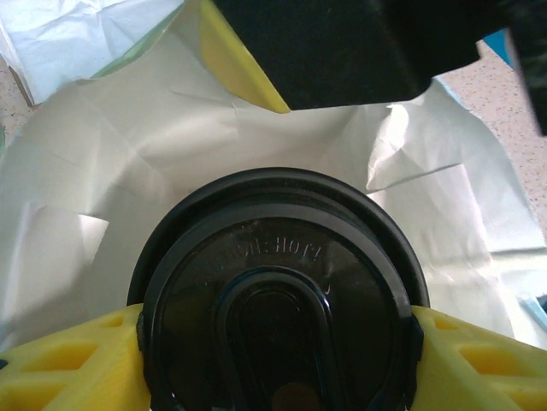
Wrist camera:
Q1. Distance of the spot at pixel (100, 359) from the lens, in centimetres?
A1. approx. 6.5 centimetres

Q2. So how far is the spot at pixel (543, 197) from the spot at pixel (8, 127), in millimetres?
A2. approx. 659 millimetres

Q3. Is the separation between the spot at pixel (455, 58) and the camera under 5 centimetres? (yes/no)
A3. no

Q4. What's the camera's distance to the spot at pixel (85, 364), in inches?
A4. approx. 2.5 inches

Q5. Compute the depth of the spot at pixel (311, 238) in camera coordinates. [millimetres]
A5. approx. 81 millimetres

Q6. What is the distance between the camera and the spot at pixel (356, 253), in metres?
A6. approx. 0.080 metres

